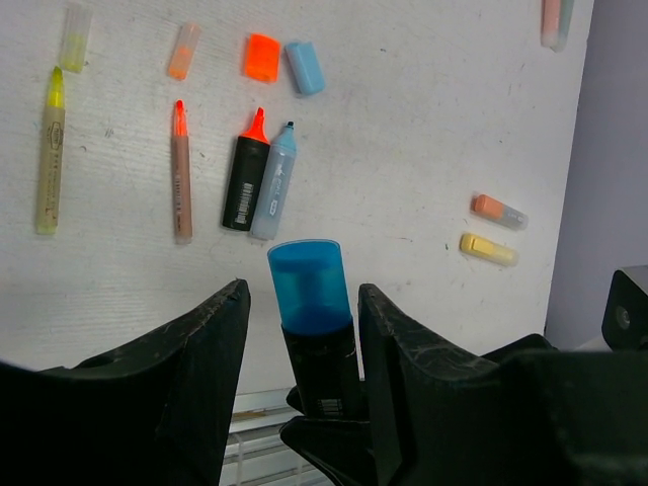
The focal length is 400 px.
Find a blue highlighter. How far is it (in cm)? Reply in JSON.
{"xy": [307, 268], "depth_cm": 13.6}
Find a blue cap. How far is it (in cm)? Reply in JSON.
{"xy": [302, 58], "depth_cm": 33.0}
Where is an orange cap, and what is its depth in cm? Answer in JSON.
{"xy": [487, 207], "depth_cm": 49.5}
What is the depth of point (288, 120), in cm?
34.7
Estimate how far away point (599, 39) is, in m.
0.653
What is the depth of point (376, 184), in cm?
41.0
